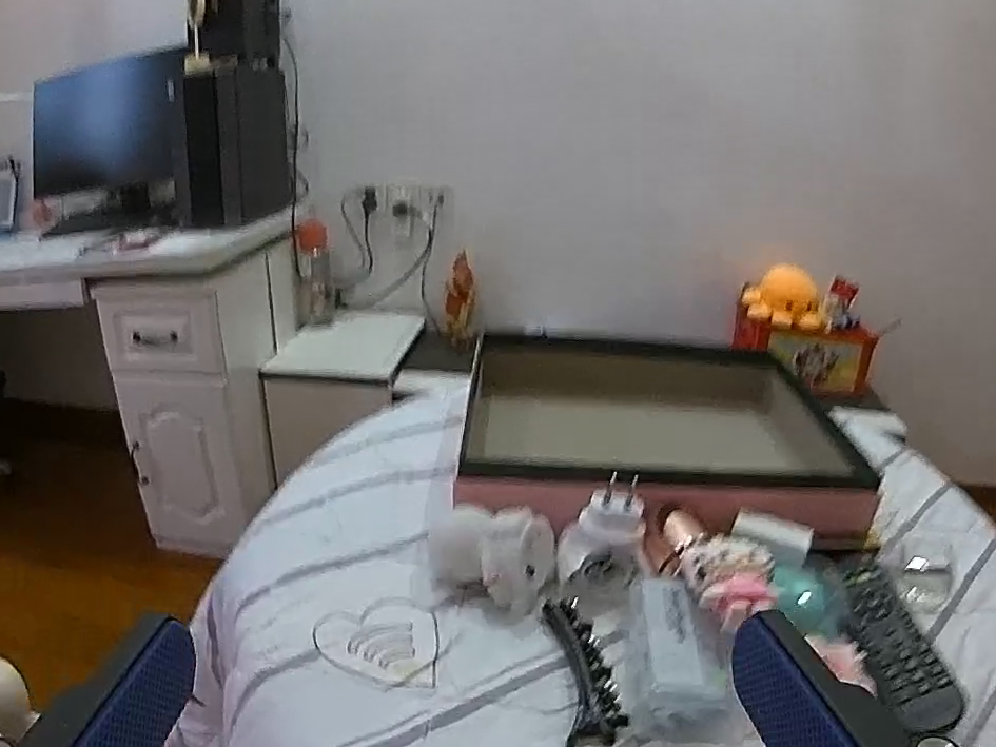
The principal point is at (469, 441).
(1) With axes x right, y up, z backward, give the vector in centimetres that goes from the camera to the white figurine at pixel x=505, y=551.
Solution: (2.5, -6.4, -33.5)
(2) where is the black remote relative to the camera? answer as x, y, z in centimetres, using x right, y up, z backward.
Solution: (23.6, -13.1, -25.5)
